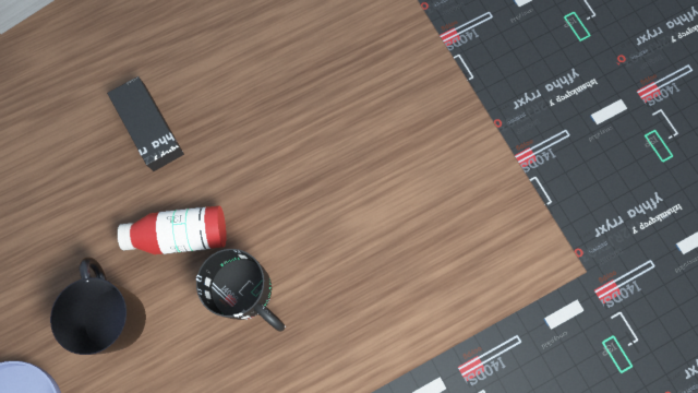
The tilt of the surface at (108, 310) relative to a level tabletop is 0°.
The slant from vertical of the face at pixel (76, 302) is 4°.
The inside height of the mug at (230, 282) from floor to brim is 65 mm.
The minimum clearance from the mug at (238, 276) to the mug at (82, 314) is 73 mm.
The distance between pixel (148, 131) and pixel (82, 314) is 223 mm.
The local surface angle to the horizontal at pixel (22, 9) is 90°.
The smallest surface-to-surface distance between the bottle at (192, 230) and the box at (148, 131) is 58 mm.
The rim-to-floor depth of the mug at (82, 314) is 75 mm.
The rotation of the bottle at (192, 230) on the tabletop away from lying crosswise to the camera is 6°.
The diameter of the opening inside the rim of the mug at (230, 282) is 68 mm.
